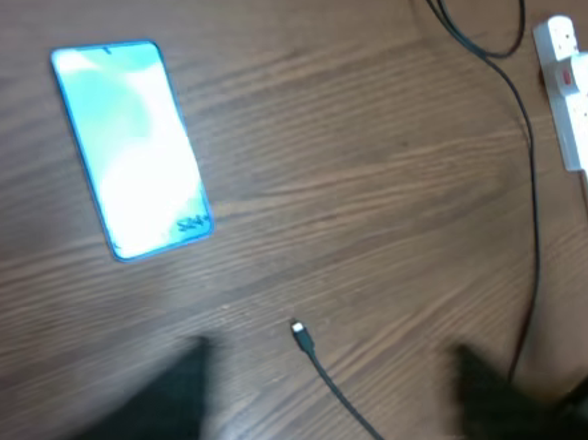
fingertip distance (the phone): 27.7 cm
